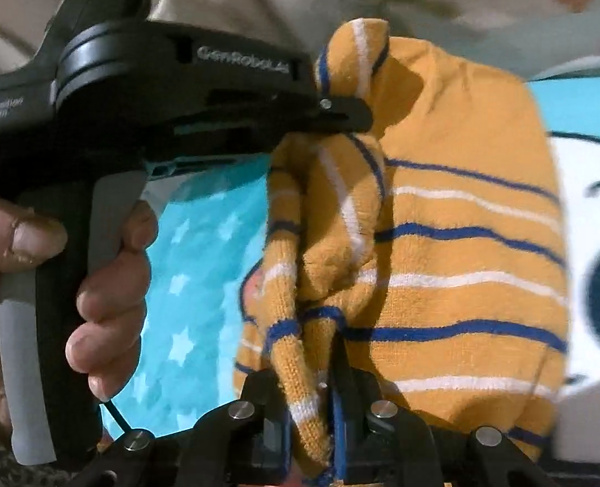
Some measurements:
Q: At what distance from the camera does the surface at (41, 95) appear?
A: 1.8 in
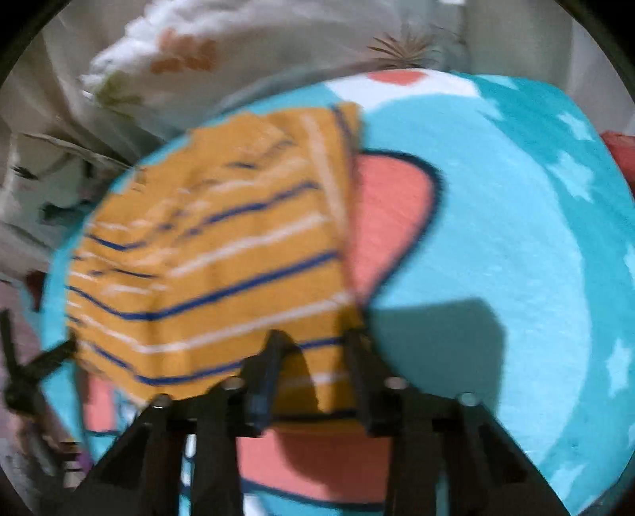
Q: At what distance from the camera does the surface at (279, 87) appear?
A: 8.9 in
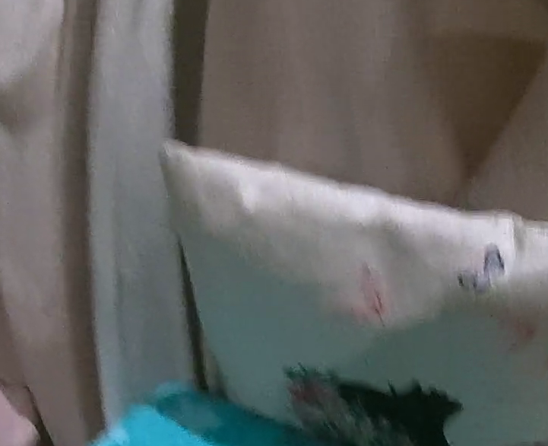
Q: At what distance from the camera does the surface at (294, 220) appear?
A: 12.1 in
